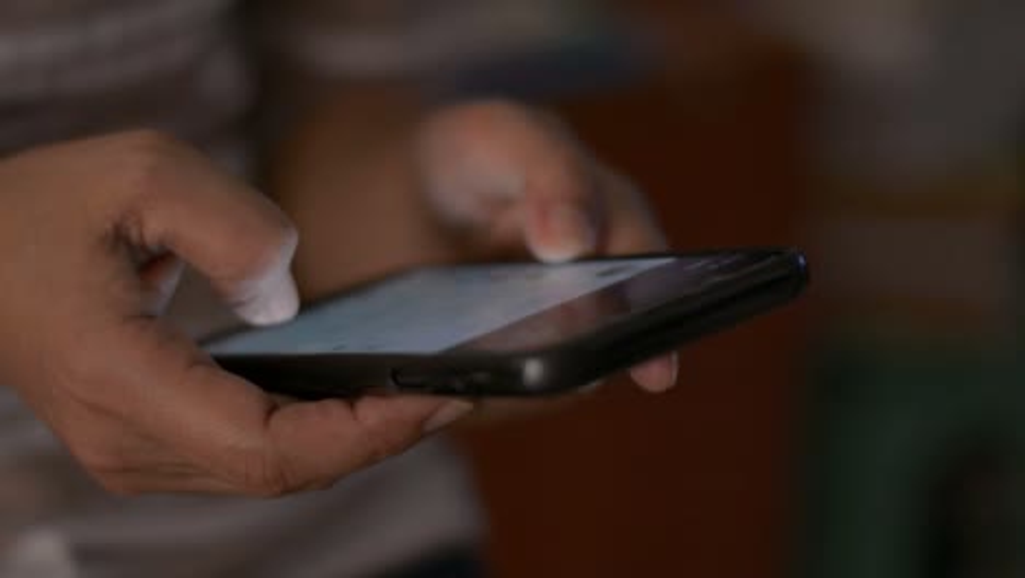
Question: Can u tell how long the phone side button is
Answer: Around 0.014 m, longest side.

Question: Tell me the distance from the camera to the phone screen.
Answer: I'd estimate 0.506 m.

